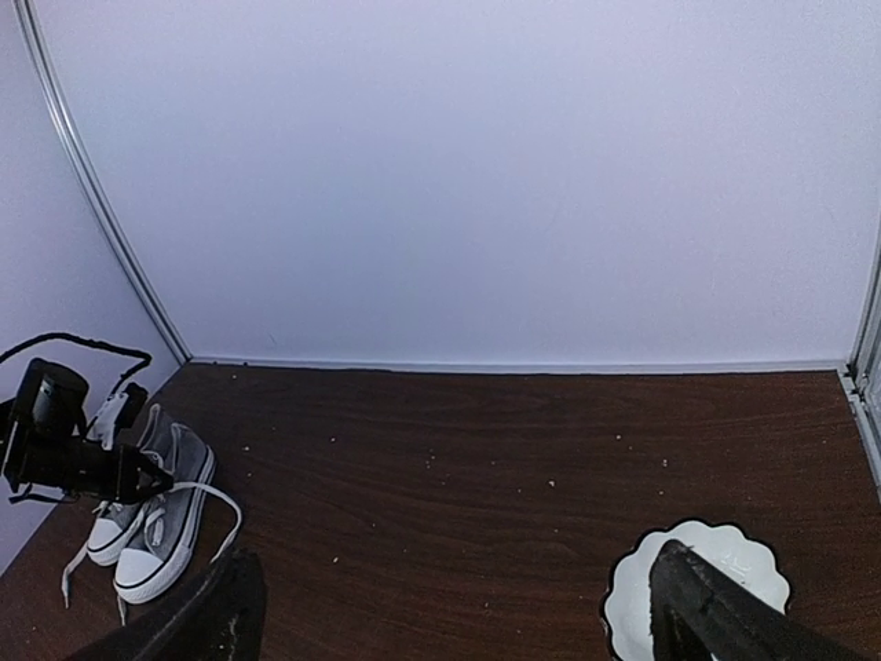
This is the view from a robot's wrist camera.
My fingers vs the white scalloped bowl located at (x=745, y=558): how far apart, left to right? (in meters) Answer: 0.221 meters right to line up with the white scalloped bowl located at (x=745, y=558).
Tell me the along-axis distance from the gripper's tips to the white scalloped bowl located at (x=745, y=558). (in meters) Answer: 0.117 meters more.
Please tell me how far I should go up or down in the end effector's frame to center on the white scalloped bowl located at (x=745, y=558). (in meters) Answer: 0.180 meters down in the tool frame.
